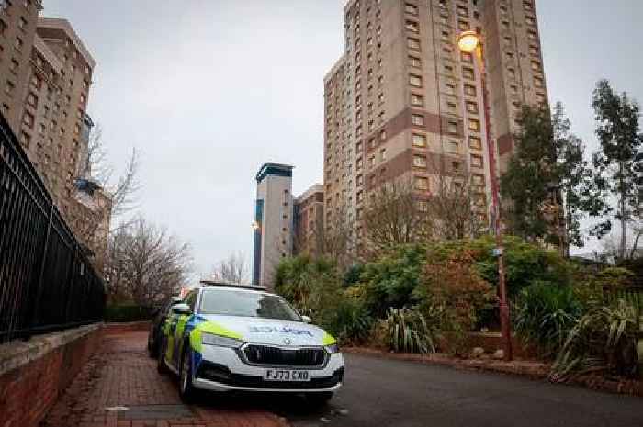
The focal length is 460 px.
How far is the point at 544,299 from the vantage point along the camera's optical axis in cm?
946

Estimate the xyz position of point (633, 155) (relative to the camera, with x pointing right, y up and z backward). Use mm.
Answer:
(20396, 3785, -29906)

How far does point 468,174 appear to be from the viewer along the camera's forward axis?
30375 millimetres

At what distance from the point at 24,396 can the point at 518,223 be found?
3430 centimetres

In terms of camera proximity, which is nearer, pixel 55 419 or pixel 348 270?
pixel 55 419

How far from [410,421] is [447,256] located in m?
9.82

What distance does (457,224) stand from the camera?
82.5ft

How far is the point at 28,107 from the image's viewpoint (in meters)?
47.7

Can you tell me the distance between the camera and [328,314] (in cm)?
1719

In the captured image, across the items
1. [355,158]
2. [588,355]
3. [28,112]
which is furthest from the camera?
[355,158]

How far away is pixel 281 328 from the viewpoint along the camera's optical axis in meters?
5.83

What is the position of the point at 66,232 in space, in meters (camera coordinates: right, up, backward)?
(-3.39, -0.26, -6.08)

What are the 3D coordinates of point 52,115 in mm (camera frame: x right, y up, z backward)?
(-31325, 11459, -53312)

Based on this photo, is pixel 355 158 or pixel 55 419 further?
pixel 355 158

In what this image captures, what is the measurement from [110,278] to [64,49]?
128 feet

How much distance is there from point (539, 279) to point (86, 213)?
1795 centimetres

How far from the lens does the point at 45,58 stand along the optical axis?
5041 centimetres

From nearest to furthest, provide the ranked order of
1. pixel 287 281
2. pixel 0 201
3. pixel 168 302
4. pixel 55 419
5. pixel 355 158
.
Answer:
pixel 0 201 → pixel 55 419 → pixel 168 302 → pixel 287 281 → pixel 355 158

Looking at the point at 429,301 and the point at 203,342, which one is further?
the point at 429,301

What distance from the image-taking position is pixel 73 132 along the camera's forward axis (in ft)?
197

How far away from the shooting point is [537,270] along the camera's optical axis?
14297 mm

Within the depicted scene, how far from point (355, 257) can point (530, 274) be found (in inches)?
746

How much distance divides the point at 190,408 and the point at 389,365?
662cm
